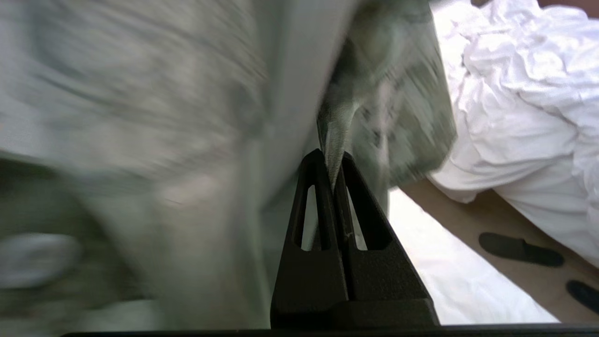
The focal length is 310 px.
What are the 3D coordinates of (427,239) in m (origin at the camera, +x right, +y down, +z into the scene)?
(0.276, 0.146, 0.642)

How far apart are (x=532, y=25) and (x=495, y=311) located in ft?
3.643

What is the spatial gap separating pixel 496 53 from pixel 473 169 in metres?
0.407

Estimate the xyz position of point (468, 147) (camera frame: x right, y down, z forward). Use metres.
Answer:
(0.571, -0.084, 1.007)

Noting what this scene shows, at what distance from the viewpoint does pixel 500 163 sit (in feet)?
2.996

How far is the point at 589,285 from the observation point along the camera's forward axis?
3.456 feet

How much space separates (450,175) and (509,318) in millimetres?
655

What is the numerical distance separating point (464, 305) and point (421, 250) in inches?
5.13

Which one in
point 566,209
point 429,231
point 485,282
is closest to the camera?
point 485,282

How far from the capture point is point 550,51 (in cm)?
95.5

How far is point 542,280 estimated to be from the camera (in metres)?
1.109

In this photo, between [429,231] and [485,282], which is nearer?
[485,282]

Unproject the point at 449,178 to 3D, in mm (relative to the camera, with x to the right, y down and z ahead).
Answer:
(537, 22, 1074)

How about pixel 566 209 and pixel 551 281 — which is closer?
pixel 566 209

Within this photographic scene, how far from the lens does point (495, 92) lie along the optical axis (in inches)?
35.59

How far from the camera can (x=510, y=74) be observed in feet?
3.029

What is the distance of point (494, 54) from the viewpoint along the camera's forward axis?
1.012m

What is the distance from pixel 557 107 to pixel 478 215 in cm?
69.6

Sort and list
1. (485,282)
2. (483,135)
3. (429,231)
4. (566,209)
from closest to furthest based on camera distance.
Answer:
1. (485,282)
2. (429,231)
3. (566,209)
4. (483,135)

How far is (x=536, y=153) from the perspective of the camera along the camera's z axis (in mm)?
839

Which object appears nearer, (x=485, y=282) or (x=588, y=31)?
(x=485, y=282)

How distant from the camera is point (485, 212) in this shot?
137.1cm

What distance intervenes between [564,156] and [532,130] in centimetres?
10.0
